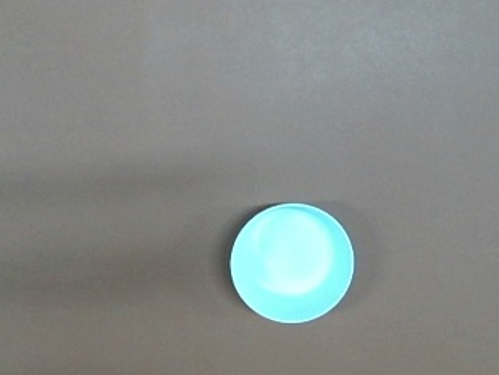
Input: Can you estimate how wide the blue bowl near (291,251) actually is? Reply in plain English.
Output: Just about 12.2 cm.
Input: How much distance separates the camera from the blue bowl near (291,251)? Reply in plain English.
Output: Around 60.3 cm.
